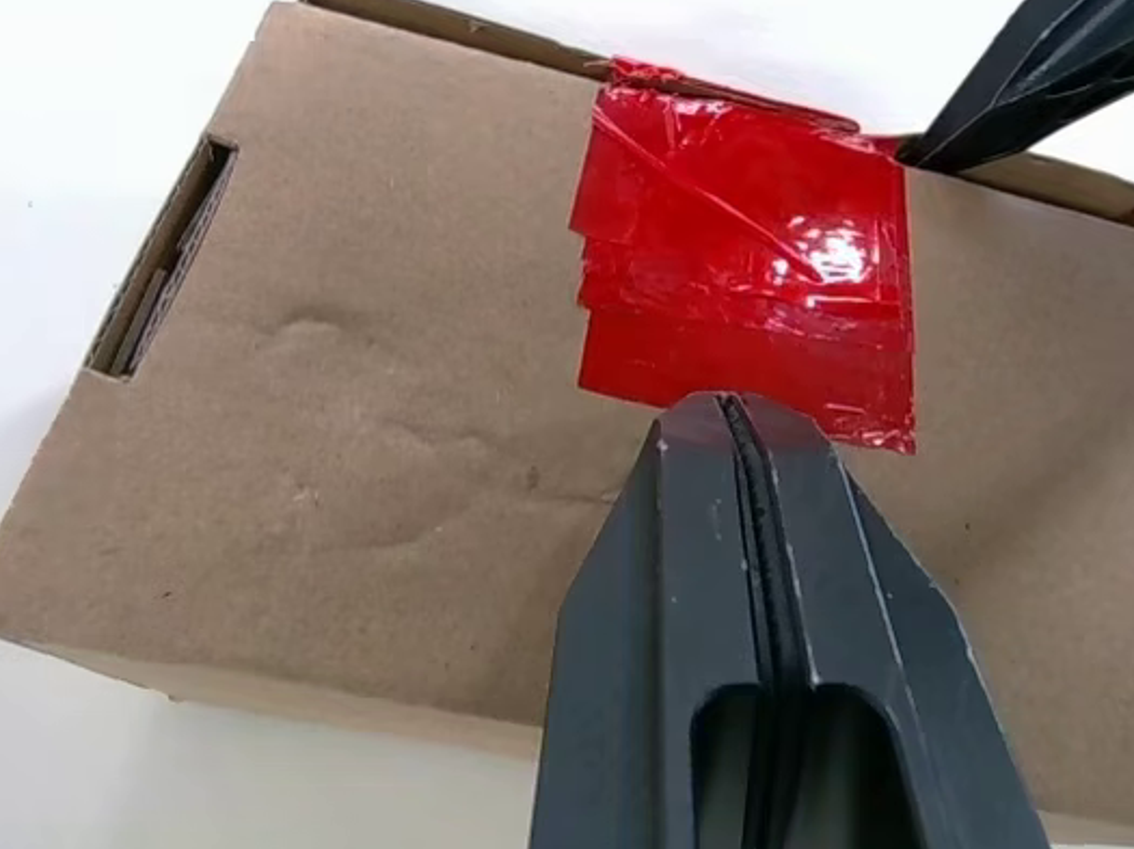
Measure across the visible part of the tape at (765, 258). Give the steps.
Actual size: about 5.0 cm
Edge pixels: (571, 220), (911, 287)
Size in the image = sqrt((911 - 571)^2 + (287 - 220)^2) = 347 px
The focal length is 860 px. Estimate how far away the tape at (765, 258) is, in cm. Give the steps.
Depth = focal length * actual size / size in the image = 860 * 5.0 / 347 = 12.4 cm
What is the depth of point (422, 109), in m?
0.12
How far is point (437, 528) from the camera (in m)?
0.09
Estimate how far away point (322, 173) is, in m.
0.11
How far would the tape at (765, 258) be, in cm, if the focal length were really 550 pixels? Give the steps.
Depth = focal length * actual size / size in the image = 550 * 5.0 / 347 = 7.9 cm
